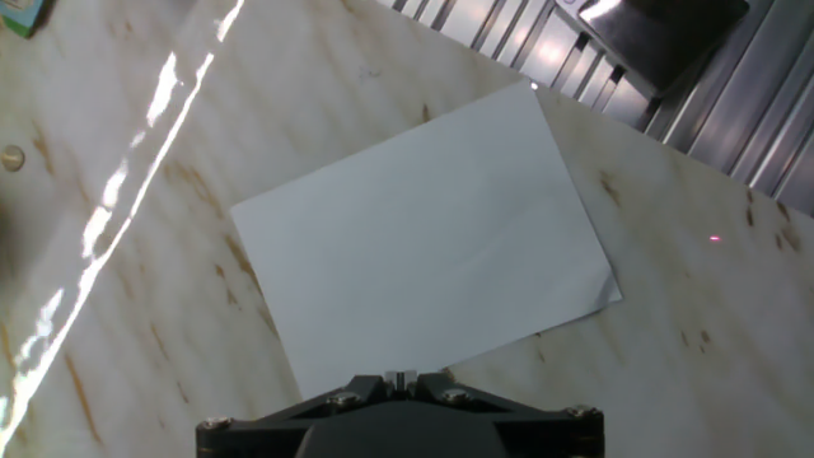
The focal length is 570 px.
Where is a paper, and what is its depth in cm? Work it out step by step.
Position in the image: (425, 249)
Opposite edges: (271, 311), (574, 190)
Apparent size = sqrt((574 - 271)**2 + (311 - 190)**2) = 326 px
True size ~ 29.3 cm
Distance from the camera = focal length * true size / apparent size = 570 * 29.3 / 326 = 51.2 cm
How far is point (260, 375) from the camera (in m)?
0.53
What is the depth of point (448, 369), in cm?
51.1
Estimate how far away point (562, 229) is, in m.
0.50
